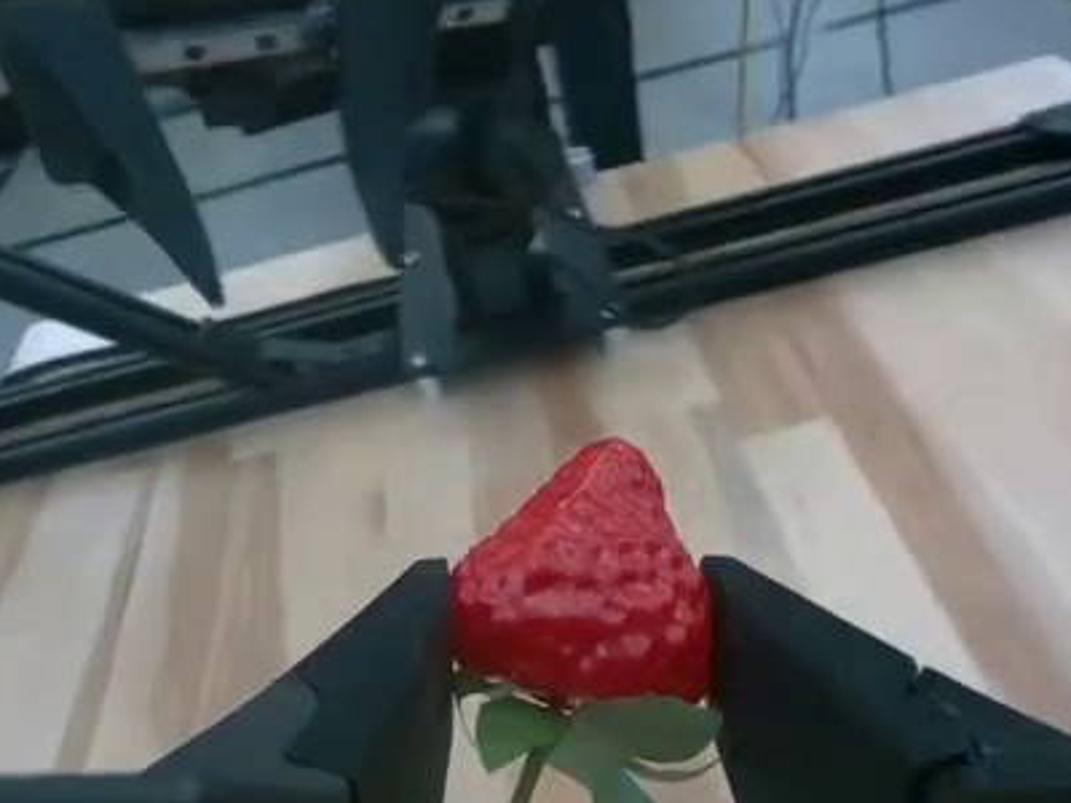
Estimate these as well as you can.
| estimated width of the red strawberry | 0.027 m |
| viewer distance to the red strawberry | 0.090 m |
